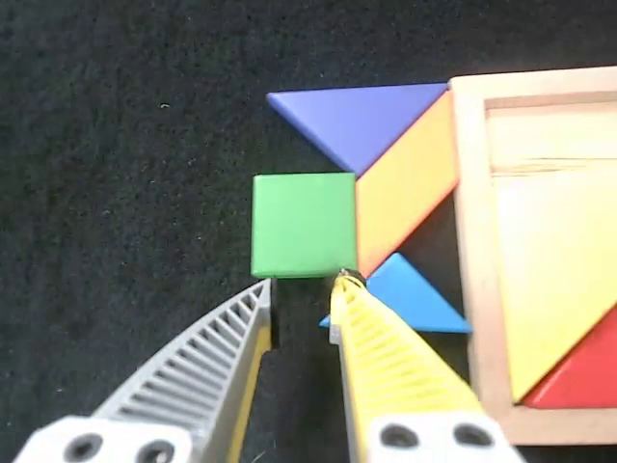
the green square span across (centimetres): 3
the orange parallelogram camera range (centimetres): 15
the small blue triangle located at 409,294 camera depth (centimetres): 14
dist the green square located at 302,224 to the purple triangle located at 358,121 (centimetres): 4
